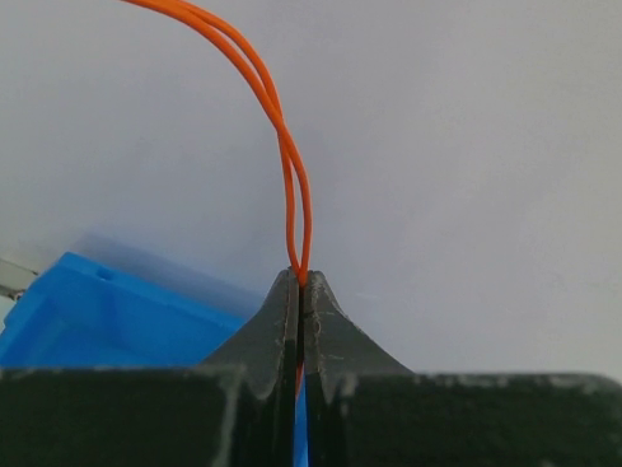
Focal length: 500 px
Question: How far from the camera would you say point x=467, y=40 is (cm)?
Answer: ~17.7 cm

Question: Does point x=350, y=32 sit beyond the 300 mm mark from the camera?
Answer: no

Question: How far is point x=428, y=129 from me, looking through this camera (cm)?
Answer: ~21.2 cm

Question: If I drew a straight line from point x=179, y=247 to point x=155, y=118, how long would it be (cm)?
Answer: ~11.3 cm

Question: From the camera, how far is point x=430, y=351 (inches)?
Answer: ~14.2 in

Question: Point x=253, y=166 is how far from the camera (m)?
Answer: ~0.258 m

